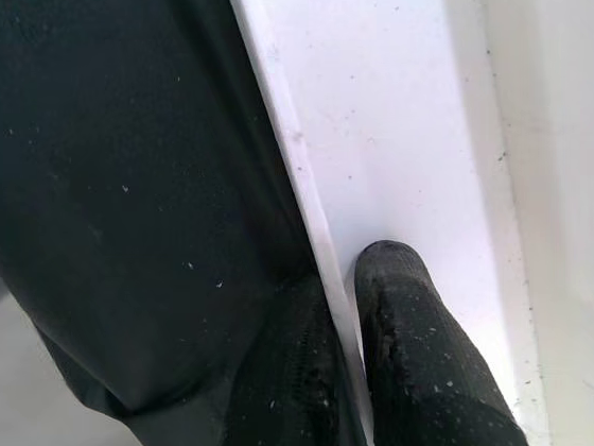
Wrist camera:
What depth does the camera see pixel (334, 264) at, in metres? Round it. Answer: 0.08 m
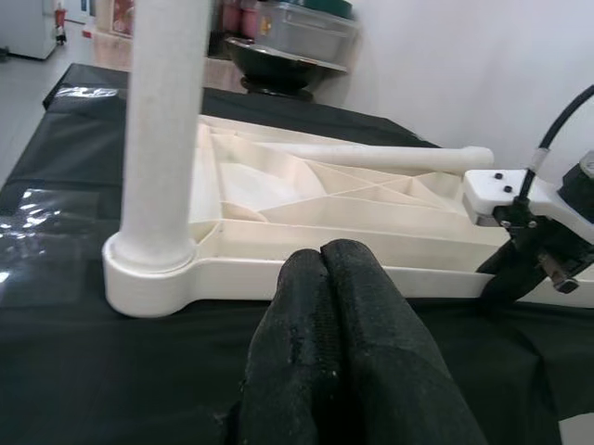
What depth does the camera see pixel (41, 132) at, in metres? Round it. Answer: 0.41 m
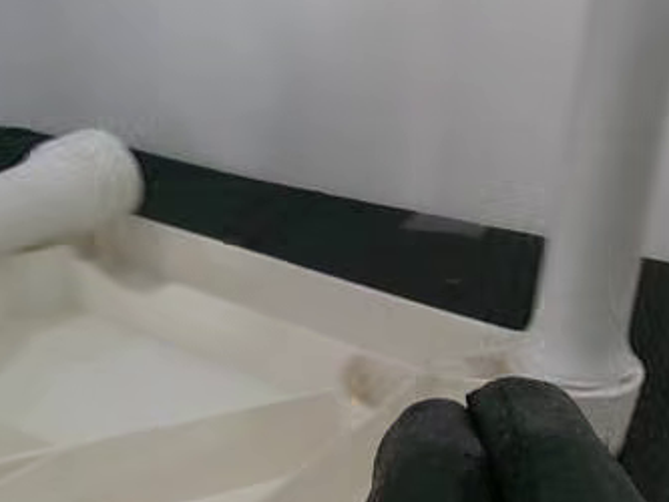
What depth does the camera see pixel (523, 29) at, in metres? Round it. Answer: 0.55 m
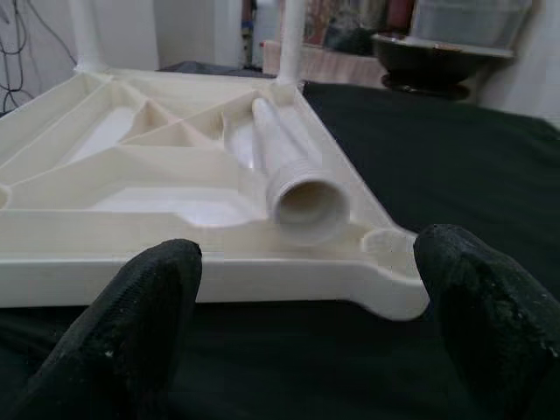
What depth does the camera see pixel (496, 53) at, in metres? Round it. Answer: 0.78 m
